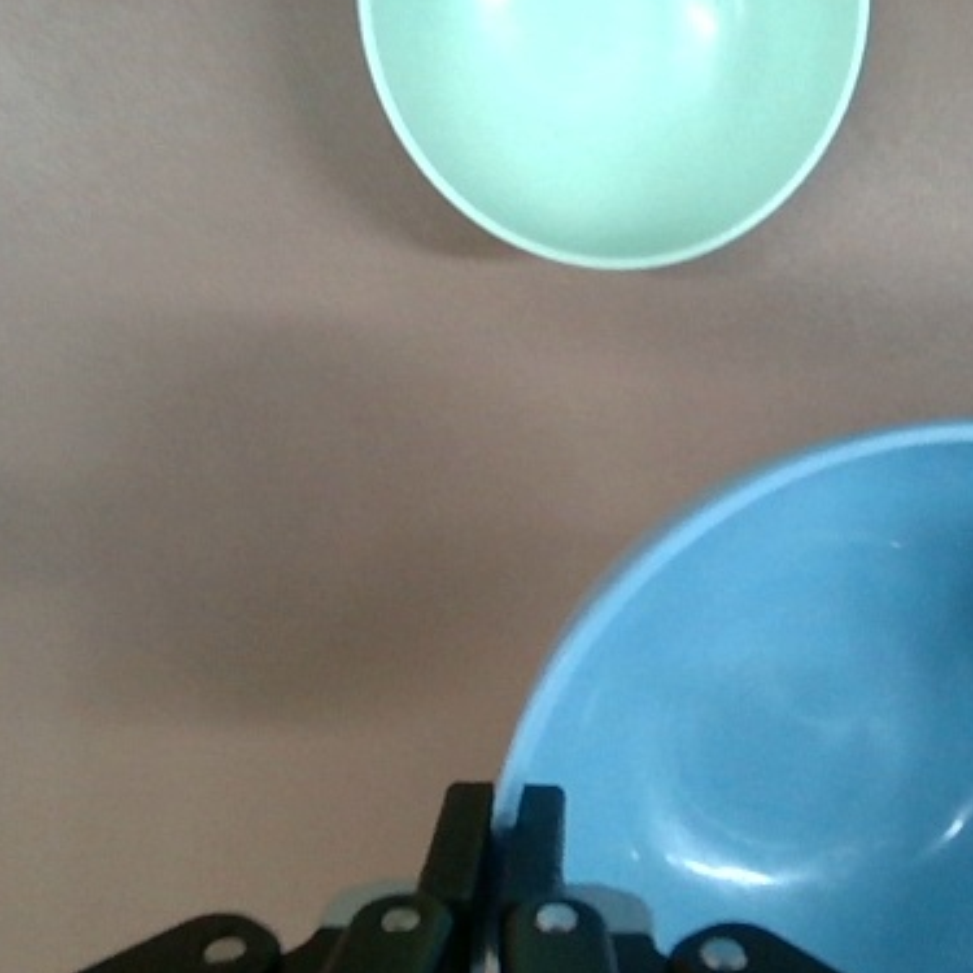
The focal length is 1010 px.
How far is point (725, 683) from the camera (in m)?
0.188
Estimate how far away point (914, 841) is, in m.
0.193
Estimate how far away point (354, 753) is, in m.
0.365
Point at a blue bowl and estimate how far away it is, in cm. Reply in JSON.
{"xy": [958, 707], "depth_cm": 18.9}
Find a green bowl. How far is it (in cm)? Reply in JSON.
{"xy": [613, 48], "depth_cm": 30.8}
